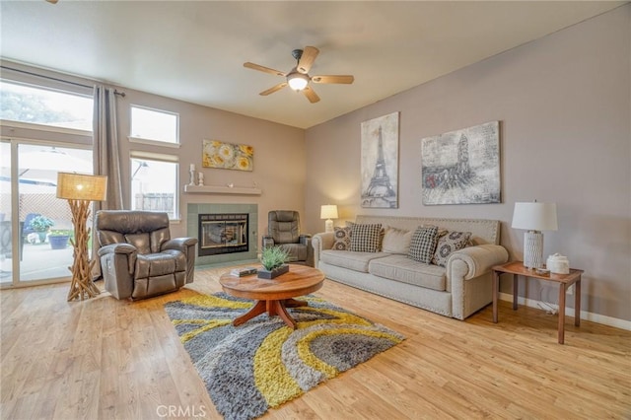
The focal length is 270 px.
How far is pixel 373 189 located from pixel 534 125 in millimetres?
2267

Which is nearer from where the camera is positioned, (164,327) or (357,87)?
(164,327)

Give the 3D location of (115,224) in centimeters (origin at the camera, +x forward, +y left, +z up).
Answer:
(345, 254, -18)

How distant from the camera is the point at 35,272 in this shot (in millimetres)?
3635

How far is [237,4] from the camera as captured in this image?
7.92 feet

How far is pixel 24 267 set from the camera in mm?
3541

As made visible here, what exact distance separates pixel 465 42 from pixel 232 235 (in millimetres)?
4557

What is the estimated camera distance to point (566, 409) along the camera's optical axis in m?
1.47

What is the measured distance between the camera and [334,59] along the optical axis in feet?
10.7

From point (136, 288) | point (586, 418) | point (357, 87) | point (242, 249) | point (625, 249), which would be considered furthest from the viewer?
point (242, 249)

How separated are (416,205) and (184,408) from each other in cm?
358

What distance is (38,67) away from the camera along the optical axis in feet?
11.6

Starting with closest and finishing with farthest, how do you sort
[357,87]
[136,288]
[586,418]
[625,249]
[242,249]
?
[586,418] → [625,249] → [136,288] → [357,87] → [242,249]

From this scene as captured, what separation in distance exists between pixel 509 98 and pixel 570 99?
1.77 ft

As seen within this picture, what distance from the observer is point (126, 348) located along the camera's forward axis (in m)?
2.08

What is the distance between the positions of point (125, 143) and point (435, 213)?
4.75 metres

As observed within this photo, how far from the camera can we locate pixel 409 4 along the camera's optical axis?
2.38m

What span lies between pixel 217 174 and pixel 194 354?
12.0 feet

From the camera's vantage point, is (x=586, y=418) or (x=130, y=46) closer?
(x=586, y=418)

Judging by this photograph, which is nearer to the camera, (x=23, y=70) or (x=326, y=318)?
(x=326, y=318)

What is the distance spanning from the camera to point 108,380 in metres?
1.70

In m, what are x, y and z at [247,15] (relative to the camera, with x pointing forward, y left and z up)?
(2.55, 0.63, 1.83)

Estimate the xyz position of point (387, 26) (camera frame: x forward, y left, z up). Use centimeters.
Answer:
(267, -71, 181)
